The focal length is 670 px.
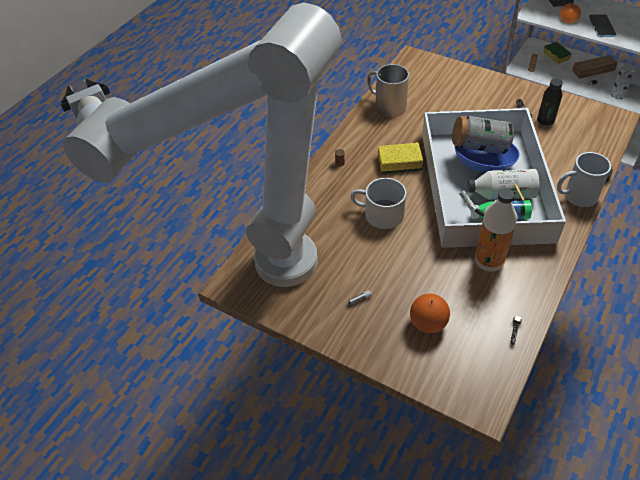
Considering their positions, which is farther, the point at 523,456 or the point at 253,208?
the point at 253,208

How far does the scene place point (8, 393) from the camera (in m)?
2.20

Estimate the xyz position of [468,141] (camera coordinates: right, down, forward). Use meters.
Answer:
(0.352, -0.233, 1.589)

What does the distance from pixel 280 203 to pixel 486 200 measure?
1.853ft

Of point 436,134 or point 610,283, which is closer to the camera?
point 436,134

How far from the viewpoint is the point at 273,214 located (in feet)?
4.32

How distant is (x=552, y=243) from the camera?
4.942ft

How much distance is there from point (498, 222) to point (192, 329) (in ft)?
4.33

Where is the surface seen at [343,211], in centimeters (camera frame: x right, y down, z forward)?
(5.6, -6.8, 159.2)

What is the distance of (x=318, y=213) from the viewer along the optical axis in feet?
5.22

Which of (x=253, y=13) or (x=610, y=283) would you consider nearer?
(x=610, y=283)

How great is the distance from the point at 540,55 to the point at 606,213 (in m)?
0.74

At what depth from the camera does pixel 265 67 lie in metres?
1.01

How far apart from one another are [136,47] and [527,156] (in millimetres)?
2411

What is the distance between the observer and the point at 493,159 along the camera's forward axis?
1.67 meters

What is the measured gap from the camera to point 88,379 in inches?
87.63

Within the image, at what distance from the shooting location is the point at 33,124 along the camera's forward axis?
3076mm
